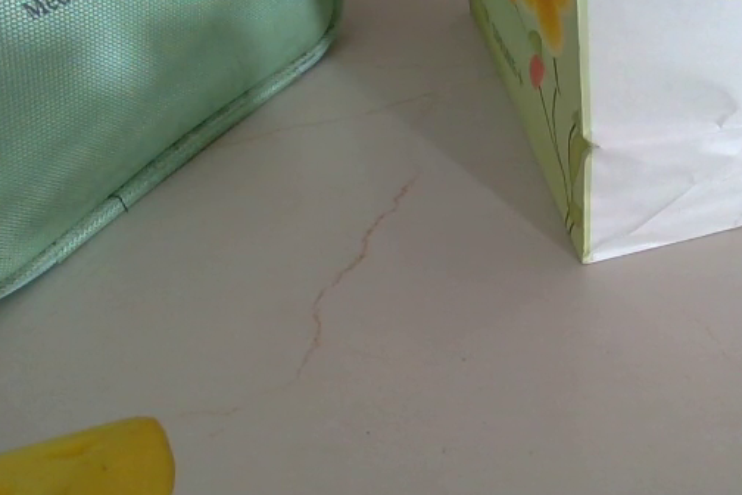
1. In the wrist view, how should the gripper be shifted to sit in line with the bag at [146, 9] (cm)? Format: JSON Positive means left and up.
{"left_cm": 12.9, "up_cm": 5.1}
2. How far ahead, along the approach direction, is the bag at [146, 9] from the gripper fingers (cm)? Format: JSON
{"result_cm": 18.7}
